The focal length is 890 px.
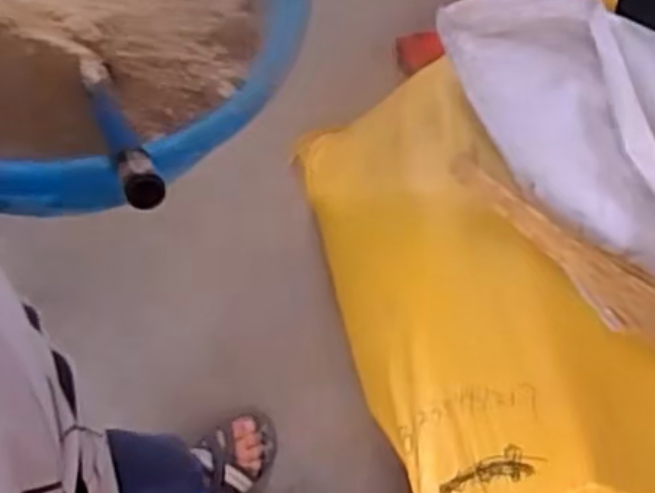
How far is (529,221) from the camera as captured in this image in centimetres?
111.1

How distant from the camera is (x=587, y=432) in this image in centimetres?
108.5

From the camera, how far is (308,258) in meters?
1.443

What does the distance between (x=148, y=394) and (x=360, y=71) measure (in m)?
0.638

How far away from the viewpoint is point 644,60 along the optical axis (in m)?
1.210

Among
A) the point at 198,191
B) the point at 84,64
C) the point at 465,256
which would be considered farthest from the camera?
the point at 198,191

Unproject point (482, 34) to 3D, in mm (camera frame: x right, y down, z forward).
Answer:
(216, -294, 1212)

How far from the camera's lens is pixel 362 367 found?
1.276m

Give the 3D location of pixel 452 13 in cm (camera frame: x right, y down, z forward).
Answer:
(17.3, -32.0, 120.8)

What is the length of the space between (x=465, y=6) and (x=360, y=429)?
2.102 feet

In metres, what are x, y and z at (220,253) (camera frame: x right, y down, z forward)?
(-0.175, 0.011, 1.482)

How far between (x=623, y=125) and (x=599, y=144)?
0.133 ft

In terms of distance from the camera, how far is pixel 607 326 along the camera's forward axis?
113.0 cm

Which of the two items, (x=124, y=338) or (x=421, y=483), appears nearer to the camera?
(x=421, y=483)

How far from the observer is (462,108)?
116.8 centimetres

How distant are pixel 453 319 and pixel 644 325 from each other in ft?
0.797

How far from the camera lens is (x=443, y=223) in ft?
3.727

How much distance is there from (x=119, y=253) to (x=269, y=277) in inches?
10.35

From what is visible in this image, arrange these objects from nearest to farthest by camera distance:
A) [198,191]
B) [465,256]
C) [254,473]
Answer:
1. [465,256]
2. [254,473]
3. [198,191]

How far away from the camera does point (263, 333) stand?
141.9 centimetres

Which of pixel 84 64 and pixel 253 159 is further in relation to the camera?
pixel 253 159

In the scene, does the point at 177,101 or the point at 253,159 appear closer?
the point at 177,101

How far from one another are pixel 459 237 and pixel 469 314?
98 mm
